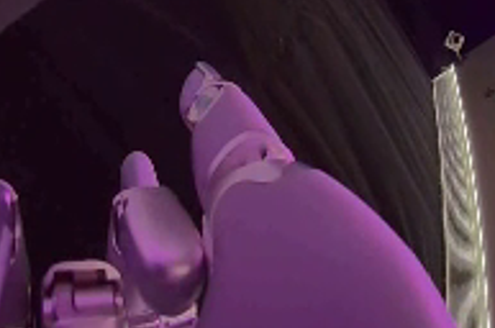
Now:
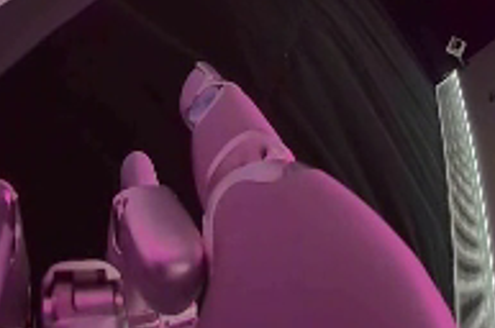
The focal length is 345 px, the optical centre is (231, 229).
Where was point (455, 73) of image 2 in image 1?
[452, 67]
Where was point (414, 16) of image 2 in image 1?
[413, 8]
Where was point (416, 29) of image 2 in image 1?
[414, 22]
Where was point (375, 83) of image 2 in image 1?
[372, 72]
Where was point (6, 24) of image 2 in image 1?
out of view
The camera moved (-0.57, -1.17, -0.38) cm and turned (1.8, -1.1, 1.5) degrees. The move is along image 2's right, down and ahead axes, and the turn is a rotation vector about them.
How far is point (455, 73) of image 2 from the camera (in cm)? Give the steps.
In image 1: (452, 67)
Lens distortion: too large to triangulate
Depth by eye ≈ 259.6 cm
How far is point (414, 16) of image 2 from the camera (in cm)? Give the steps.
In image 1: (413, 8)
Lens distortion: too large to triangulate
Depth by eye ≈ 250.6 cm
